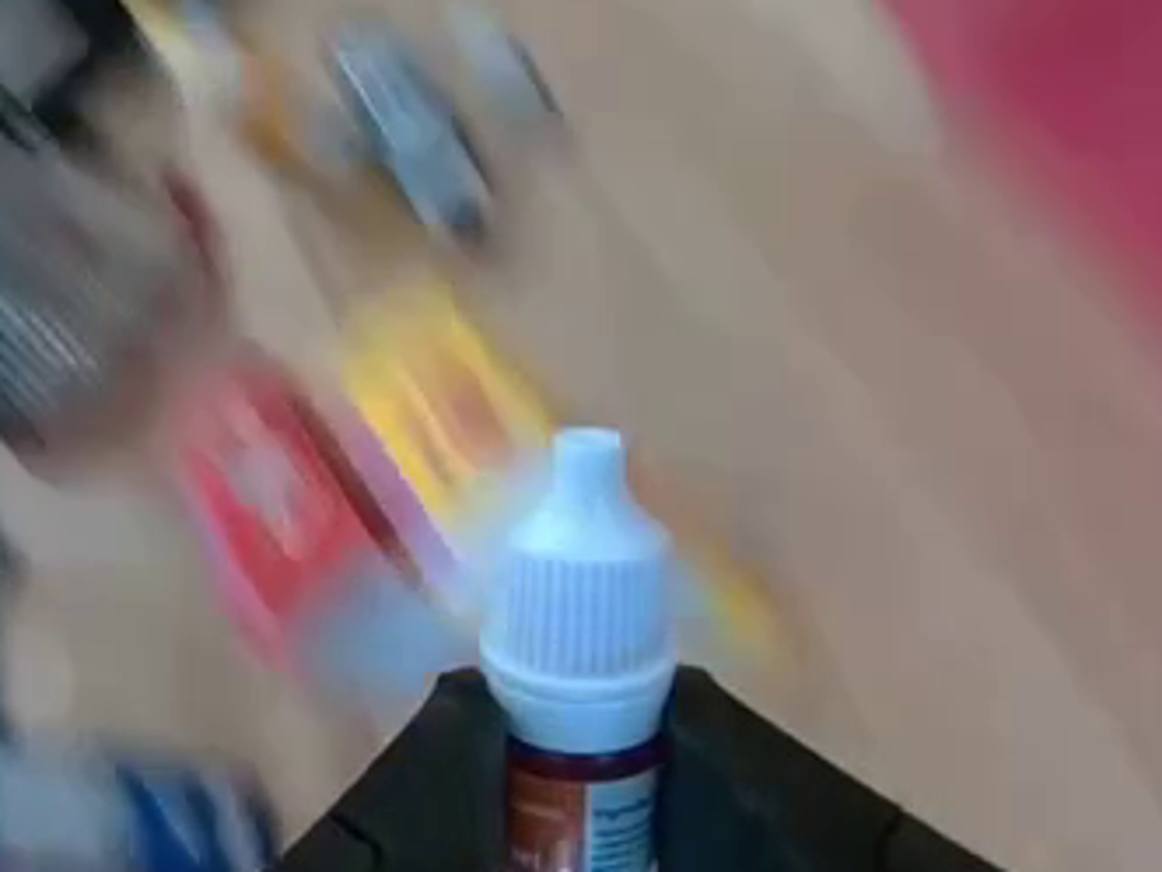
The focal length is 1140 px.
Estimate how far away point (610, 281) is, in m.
0.381
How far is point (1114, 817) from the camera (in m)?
0.248
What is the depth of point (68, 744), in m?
0.472
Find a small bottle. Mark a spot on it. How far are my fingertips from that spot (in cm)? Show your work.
Where the fingertips would meet: at (565, 717), depth ≈ 10.9 cm
Small bottle: at (579, 653), depth ≈ 9.5 cm
Forward = object depth − fingertip depth = 9.5 − 10.9 = -1.4 cm
Right of the fingertips ≈ 0.0 cm
Down from the fingertips ≈ -0.8 cm
Distance = √(forward² + right² + down²) = √((-1.4)² + 0.0² + (-0.8)²) = 1.6 cm
